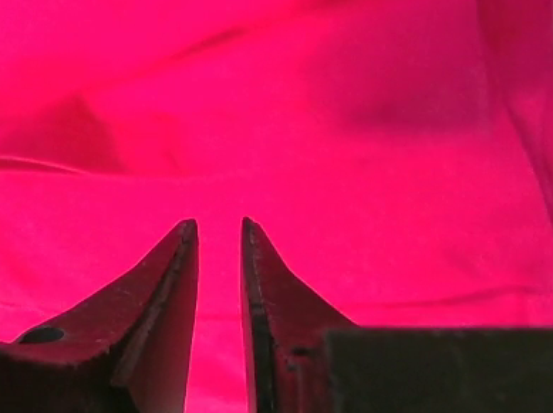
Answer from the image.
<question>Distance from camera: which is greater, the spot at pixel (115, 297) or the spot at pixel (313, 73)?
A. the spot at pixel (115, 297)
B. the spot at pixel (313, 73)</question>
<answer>B</answer>
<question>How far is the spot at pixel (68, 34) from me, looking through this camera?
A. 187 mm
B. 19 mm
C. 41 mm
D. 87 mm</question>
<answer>A</answer>
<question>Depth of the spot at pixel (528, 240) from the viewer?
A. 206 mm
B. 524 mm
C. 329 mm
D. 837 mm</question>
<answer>A</answer>
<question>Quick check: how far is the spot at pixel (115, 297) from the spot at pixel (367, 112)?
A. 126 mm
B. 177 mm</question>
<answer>A</answer>
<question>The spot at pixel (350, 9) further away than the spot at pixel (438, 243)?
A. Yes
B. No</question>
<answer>B</answer>
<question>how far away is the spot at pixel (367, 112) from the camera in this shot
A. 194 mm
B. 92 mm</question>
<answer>A</answer>
